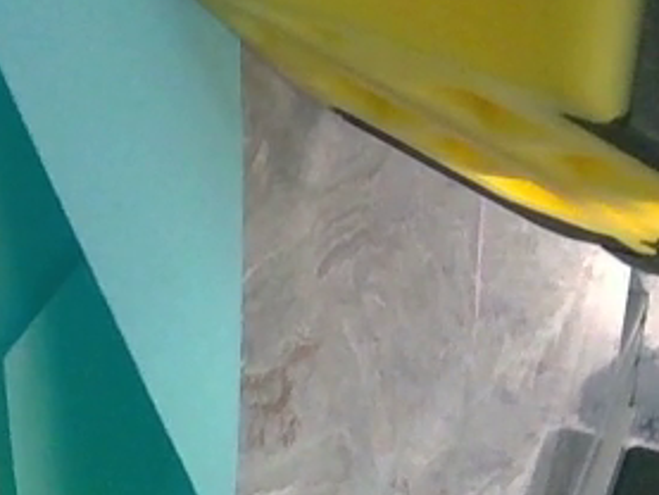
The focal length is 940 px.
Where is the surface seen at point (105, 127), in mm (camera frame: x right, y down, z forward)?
(-18, -10, 74)

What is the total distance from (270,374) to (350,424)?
0.034m

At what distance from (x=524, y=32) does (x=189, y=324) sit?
37 millimetres

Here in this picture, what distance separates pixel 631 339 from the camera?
1.794 feet

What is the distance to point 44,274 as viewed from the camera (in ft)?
0.238

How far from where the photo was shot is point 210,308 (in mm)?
86

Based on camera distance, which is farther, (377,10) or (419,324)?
(419,324)

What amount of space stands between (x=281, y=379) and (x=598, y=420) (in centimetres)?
36.7

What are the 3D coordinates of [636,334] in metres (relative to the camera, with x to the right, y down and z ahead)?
(0.173, 0.050, 0.560)

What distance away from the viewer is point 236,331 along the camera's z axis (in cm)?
9.0

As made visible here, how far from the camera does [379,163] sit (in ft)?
0.471

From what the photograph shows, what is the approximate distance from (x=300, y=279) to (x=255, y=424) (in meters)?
0.020

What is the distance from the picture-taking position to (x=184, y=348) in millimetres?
83

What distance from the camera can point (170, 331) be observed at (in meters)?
0.081

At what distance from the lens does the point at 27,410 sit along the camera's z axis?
73 millimetres

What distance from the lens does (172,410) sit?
8.1 cm

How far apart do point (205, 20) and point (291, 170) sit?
1.26 inches

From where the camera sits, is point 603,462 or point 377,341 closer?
point 377,341

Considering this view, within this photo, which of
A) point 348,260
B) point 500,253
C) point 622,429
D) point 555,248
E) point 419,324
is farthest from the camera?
point 622,429

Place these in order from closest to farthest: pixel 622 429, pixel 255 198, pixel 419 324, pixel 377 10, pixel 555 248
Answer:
pixel 377 10 → pixel 255 198 → pixel 419 324 → pixel 555 248 → pixel 622 429

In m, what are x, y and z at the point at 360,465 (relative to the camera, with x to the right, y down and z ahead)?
(0.005, 0.036, 0.157)

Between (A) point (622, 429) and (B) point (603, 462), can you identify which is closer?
(B) point (603, 462)

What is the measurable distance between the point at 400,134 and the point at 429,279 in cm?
7.0
